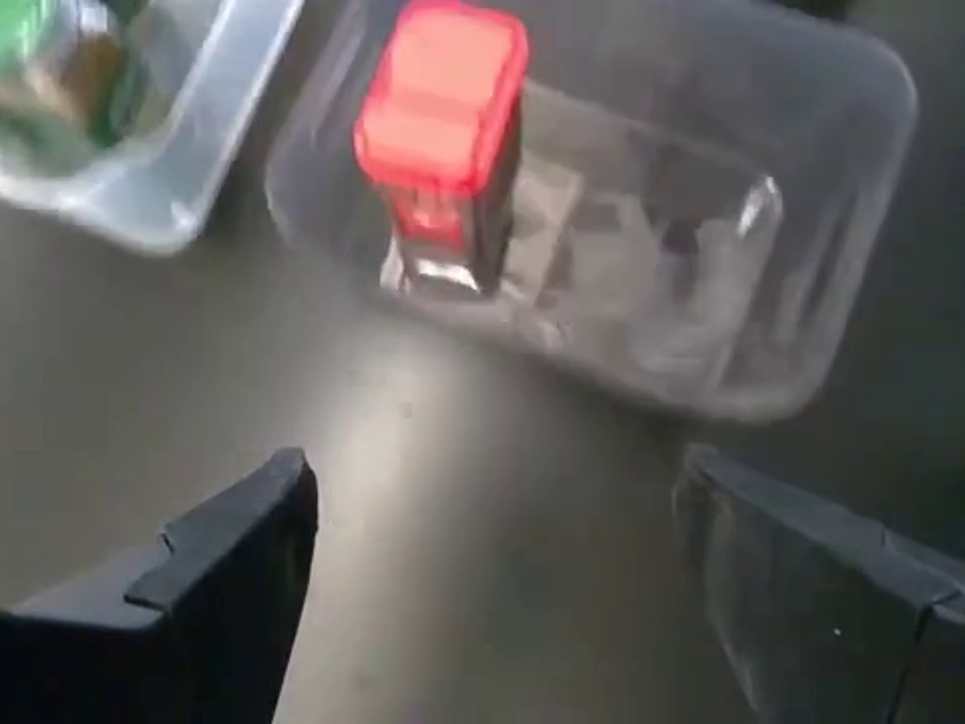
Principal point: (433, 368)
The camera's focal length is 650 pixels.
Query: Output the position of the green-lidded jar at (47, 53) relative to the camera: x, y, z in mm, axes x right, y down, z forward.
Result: [-129, -105, 215]
